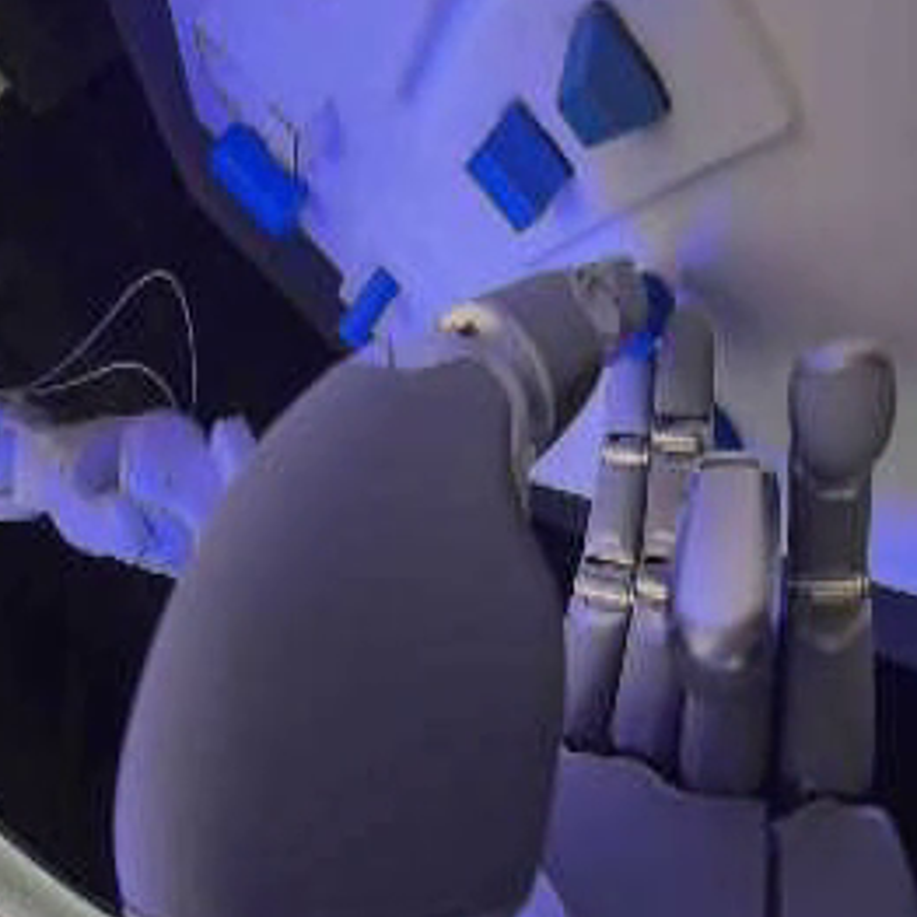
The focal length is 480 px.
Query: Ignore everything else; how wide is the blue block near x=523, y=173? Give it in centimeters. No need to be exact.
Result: It's about 2cm across.
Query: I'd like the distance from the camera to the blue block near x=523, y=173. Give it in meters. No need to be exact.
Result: Its depth is about 0.11m.
